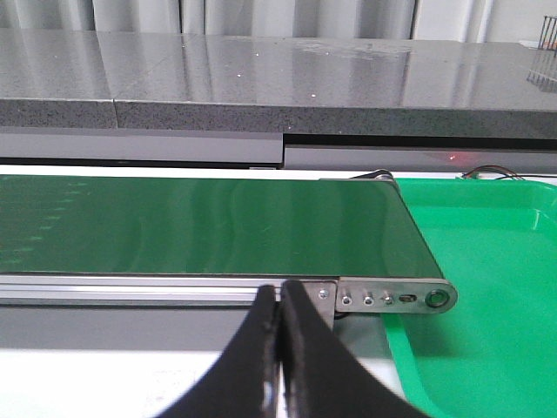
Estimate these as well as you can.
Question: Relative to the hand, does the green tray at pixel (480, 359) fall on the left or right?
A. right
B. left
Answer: A. right

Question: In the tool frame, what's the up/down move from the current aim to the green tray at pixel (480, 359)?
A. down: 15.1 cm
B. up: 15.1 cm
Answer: A. down: 15.1 cm

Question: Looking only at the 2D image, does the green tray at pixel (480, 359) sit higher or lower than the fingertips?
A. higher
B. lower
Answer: B. lower

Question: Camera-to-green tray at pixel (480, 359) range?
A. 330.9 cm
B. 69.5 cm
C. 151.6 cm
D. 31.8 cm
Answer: D. 31.8 cm

